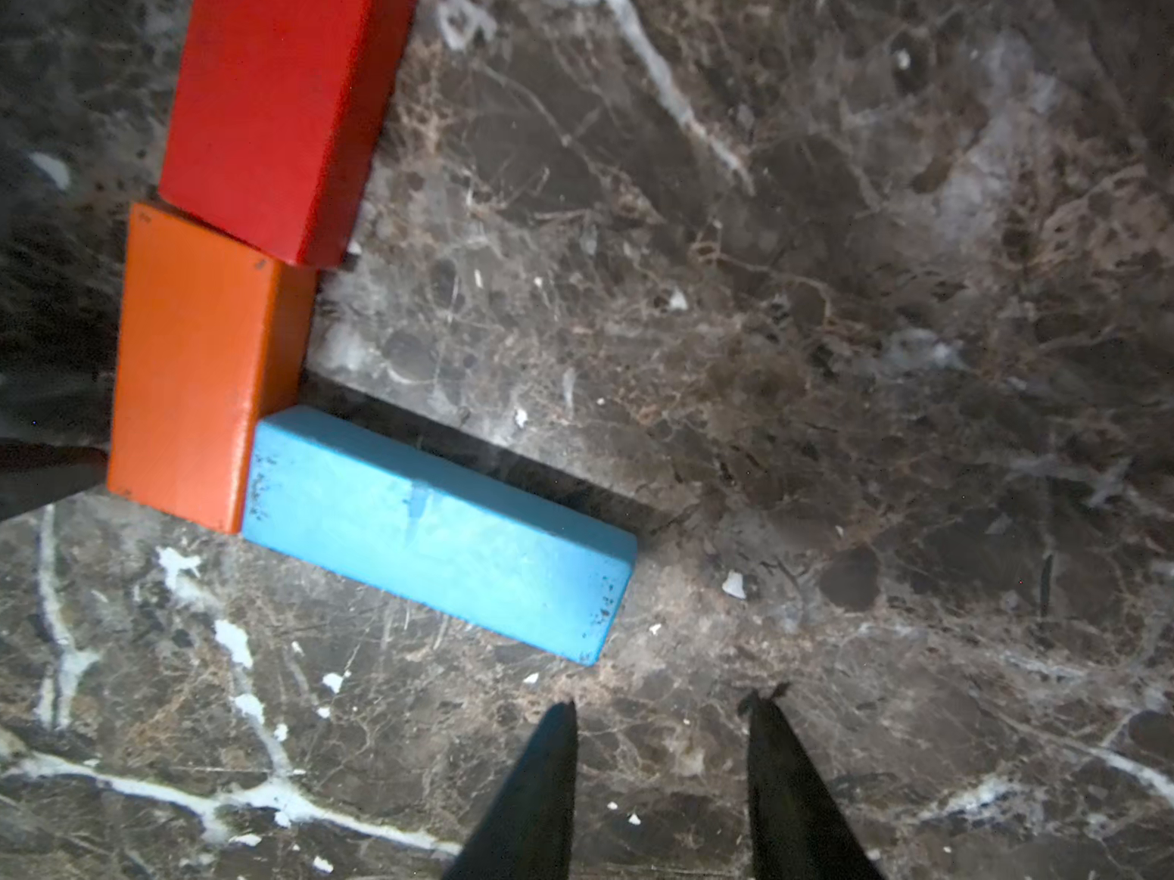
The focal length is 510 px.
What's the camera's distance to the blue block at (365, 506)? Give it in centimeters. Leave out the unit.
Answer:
11.4
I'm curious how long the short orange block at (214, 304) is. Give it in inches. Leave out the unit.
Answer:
2.3
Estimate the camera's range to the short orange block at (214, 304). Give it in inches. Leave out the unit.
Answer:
4.0
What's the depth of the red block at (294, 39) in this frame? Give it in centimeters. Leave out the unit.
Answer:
9.1
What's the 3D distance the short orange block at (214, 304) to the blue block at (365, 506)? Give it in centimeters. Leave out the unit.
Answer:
4.8
